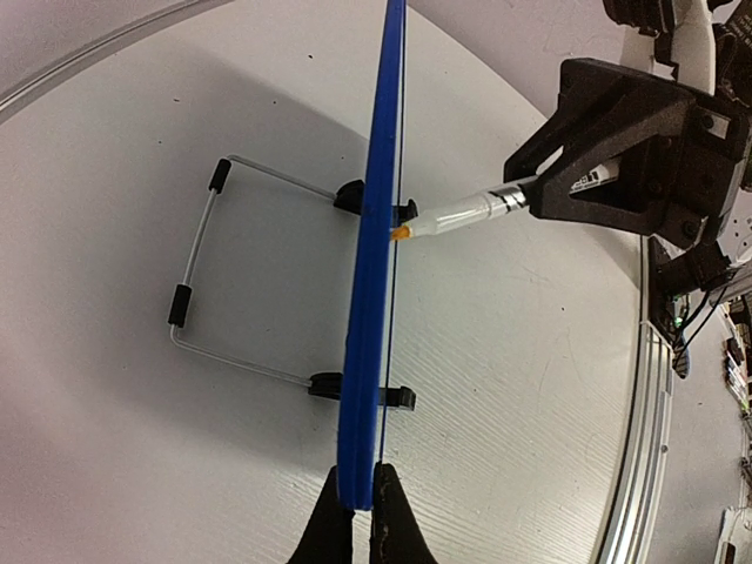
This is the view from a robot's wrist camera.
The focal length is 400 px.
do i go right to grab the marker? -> yes
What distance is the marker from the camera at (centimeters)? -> In this image, the depth of the marker is roughly 12.5cm.
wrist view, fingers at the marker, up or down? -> In the gripper's camera frame, the direction toward the marker is up.
